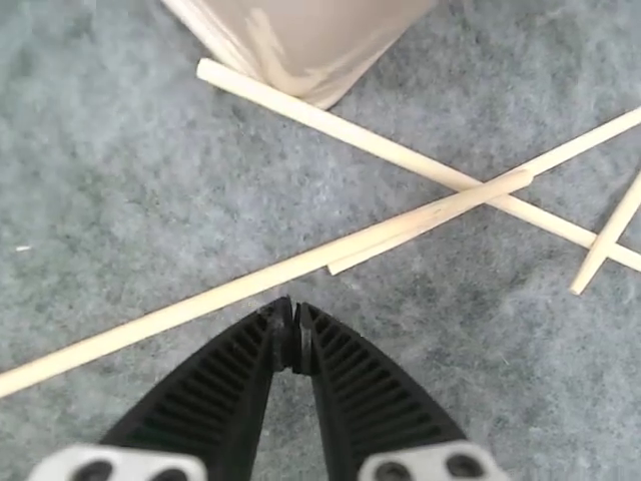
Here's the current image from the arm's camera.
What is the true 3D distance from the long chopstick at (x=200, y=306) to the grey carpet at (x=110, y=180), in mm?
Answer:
~43 millimeters
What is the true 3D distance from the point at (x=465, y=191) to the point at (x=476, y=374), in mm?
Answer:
~64 millimeters
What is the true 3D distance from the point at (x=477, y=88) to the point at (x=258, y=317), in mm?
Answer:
~107 millimeters
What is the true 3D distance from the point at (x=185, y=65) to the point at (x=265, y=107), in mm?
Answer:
~25 millimeters
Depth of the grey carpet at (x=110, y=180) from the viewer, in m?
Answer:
~0.126 meters
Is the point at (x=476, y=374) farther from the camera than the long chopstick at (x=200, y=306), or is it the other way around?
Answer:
the point at (x=476, y=374)
